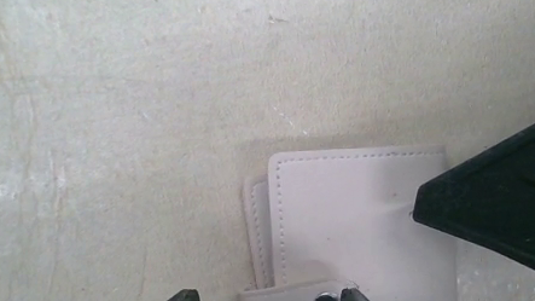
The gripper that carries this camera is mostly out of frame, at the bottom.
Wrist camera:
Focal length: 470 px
Which way to the card holder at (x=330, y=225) from the tool tip, left or right?
right
Tell me the along-axis distance from the gripper's tips to the card holder. (Unit: cm)
about 4.2 cm
